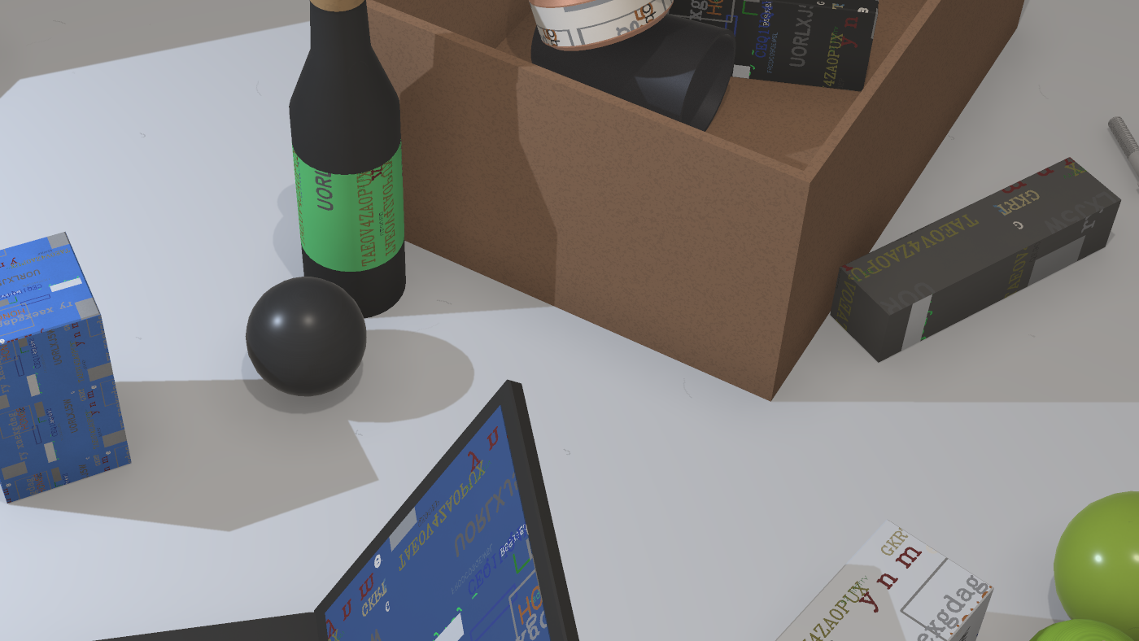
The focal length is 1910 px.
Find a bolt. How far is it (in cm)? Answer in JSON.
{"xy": [1125, 141], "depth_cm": 123.7}
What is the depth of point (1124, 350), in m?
1.127
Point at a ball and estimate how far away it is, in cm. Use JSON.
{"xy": [306, 336], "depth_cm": 103.1}
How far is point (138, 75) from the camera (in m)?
1.261
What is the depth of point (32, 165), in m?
1.198
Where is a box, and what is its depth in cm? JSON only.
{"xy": [973, 258], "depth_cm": 111.5}
